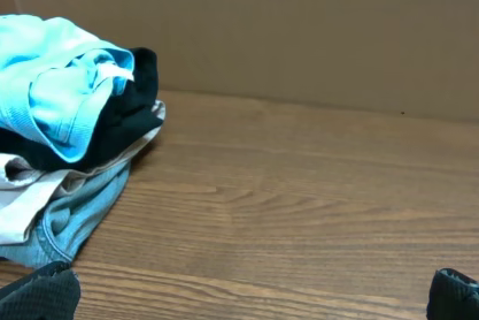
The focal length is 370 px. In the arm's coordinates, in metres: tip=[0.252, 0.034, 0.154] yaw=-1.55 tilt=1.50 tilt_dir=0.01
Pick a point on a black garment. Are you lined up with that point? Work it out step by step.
Black garment: at (120, 104)
Spot straight below the gripper: below the image
Offset right in the image ≈ -0.123 m
Offset up in the image ≈ 0.270 m
Image right, in the arm's axes = (cos(yaw), sin(yaw)) = (cos(-1.55), sin(-1.55)) = (0.021, -1.000)
Image up, in the arm's axes = (-sin(yaw), cos(yaw)) = (1.000, 0.021)
Move = offset right × image right + offset up × image up = -0.123 × (0.021, -1.000) + 0.270 × (1.000, 0.021) = (0.267, 0.129) m
New position = tip + move = (0.252, 0.034) + (0.267, 0.129) = (0.519, 0.163) m
Length of the move = √(0.267² + 0.129²) = 0.297 m
Lined up (within 0.02 m)? 0.297 ≥ 0.02, so no
